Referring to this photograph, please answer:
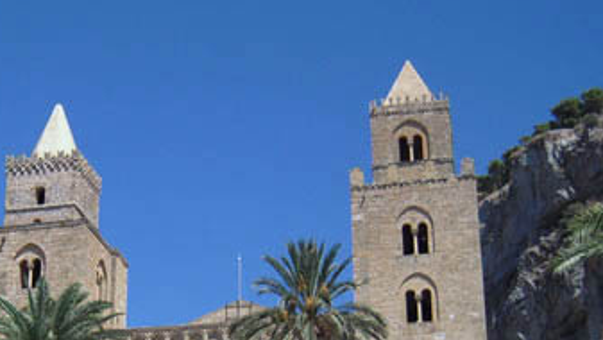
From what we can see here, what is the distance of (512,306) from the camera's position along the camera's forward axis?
78046mm

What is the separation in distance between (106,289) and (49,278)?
447 centimetres

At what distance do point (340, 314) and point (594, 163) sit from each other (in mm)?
45120

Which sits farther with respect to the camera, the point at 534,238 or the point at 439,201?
the point at 534,238

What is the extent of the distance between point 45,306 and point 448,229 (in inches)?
731

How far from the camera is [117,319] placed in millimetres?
49762

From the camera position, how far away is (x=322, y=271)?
1365 inches

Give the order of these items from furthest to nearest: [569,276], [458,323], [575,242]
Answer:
[569,276] > [458,323] > [575,242]

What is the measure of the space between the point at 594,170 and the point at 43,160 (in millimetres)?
38684

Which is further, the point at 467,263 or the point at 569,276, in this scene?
the point at 569,276

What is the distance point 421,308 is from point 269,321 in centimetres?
995

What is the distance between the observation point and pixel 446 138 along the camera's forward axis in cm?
4675

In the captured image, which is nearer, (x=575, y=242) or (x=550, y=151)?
(x=575, y=242)

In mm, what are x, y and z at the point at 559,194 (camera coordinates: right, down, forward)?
(15855, 1549, 79065)

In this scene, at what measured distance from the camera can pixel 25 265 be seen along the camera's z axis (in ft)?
152

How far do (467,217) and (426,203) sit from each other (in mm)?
1577

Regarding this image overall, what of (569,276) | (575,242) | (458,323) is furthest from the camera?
(569,276)

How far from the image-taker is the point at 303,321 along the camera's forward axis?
3434 cm

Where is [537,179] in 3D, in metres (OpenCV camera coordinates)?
(15.04, 0.68, 81.73)

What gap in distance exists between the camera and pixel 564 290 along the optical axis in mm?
73946

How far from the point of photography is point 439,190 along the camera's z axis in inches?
1782

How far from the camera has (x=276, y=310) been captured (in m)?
34.7

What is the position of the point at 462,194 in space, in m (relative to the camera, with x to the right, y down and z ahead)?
(5.68, 0.88, 45.02)
